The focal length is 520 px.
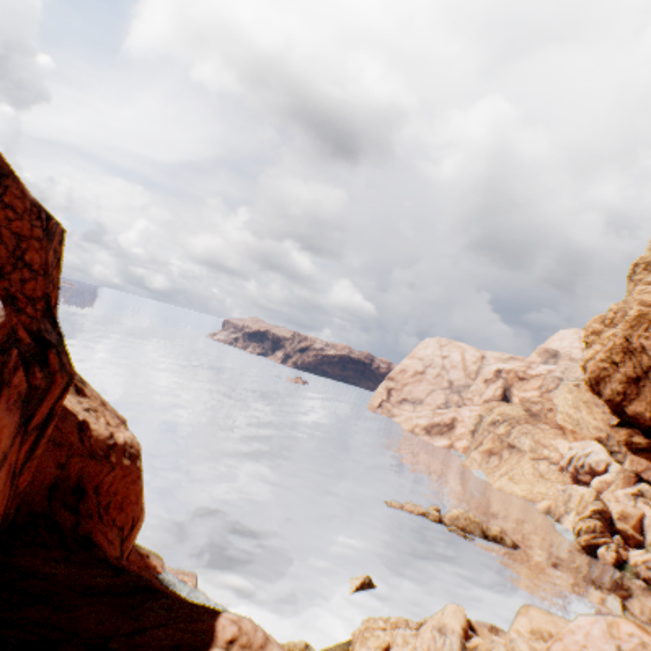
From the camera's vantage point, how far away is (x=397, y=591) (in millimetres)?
51783

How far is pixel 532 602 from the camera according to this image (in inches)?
2343

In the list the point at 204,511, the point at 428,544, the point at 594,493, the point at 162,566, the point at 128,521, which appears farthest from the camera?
the point at 594,493

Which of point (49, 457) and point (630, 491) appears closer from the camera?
point (49, 457)

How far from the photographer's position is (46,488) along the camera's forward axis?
14119mm

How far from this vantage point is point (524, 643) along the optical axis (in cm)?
3416

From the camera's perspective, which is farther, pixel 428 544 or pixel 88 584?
pixel 428 544

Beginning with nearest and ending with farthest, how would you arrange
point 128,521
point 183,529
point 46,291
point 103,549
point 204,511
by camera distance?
point 46,291, point 103,549, point 128,521, point 183,529, point 204,511

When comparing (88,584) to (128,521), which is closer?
(88,584)

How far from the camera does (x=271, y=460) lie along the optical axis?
80322 millimetres

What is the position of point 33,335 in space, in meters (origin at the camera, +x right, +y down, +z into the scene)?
(-5.71, 0.19, 9.52)

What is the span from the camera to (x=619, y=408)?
61.0 m

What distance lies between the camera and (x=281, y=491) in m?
68.2

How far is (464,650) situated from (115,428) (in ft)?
92.4

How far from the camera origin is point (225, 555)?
155 feet

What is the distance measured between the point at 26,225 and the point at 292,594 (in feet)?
138

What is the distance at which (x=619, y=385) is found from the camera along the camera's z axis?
59.3m

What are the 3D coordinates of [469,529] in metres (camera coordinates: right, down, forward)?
(18.20, 26.61, 75.55)

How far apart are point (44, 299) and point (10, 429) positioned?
123 inches

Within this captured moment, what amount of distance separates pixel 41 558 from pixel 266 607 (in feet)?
113

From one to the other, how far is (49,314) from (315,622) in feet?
128

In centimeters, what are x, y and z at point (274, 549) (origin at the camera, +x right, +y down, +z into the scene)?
(-530, 2107, 5181)

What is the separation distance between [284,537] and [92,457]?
42507 millimetres
